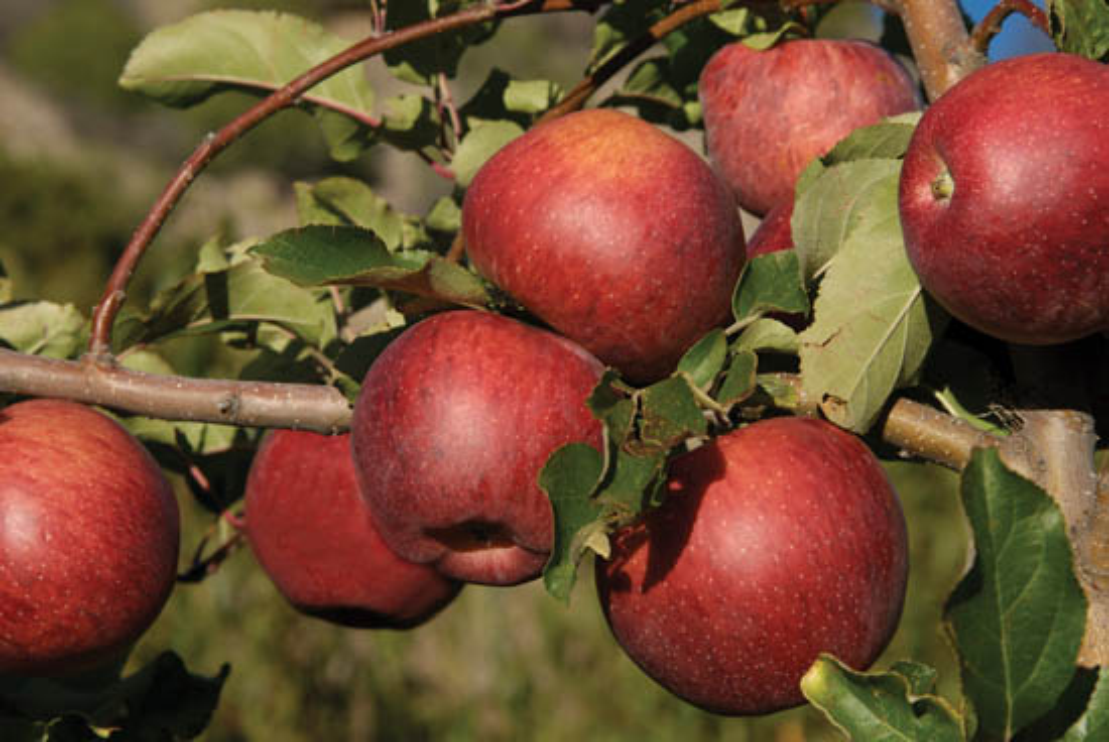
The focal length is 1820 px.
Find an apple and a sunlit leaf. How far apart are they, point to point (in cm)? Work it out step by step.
Apple: pixel (759, 567), depth ≈ 46.3 cm
Sunlit leaf: pixel (365, 265), depth ≈ 46.6 cm
Offset across the image ≈ 12.6 cm
Depth offset = 46.6 − 46.3 = 0.3 cm
Straight-line distance = √(offset across the image² + depth offset²) = √(12.6² + 0.3²) = 12.6 cm
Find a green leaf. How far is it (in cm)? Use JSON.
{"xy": [866, 309], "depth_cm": 46.2}
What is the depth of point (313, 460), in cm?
57.7
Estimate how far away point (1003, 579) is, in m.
0.389
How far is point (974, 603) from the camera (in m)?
0.389
